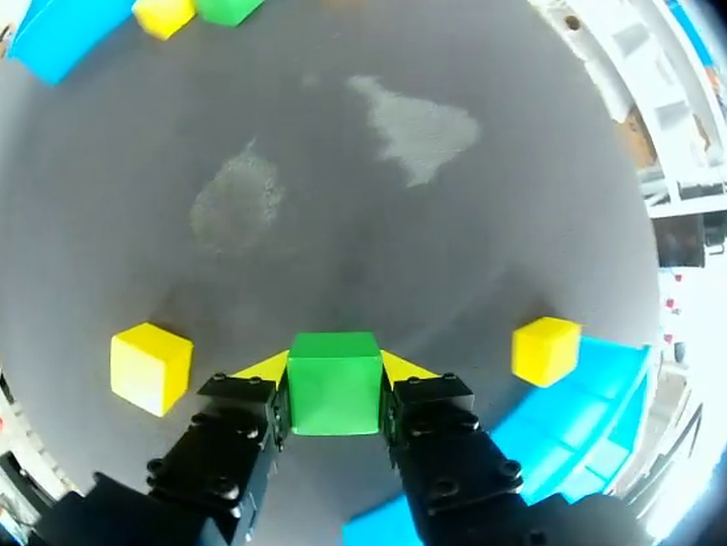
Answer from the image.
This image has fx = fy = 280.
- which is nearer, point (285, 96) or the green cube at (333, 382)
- It looks like the green cube at (333, 382) is nearer.
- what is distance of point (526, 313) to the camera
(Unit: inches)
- Maybe 5.6 inches.
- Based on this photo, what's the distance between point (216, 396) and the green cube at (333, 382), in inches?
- Approximately 1.5 inches.
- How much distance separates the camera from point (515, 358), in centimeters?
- Point (515, 358) sits about 14.1 centimeters away.
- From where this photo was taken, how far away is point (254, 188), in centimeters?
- Somewhere near 11.4 centimeters.
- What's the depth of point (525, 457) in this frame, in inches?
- 4.3 inches.
